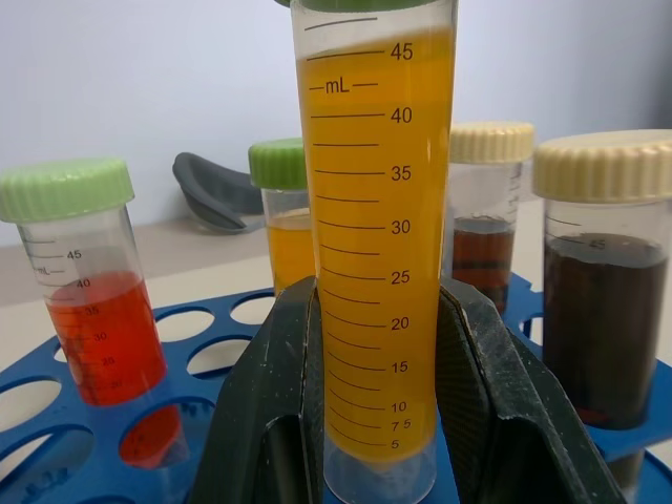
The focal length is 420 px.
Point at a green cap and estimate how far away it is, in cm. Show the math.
Position in the image: (276, 160)
Opposite edges: (275, 140), (279, 189)
Apparent size = √((279 − 275)² + (189 − 140)²) = 49 px
Actual size ≈ 1.7 cm
Depth = focal length × actual size ÷ apparent size = 420 × 1.7 ÷ 49 = 14.6 cm
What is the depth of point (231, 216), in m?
0.450
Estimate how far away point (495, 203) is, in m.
0.163
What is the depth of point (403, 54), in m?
0.065
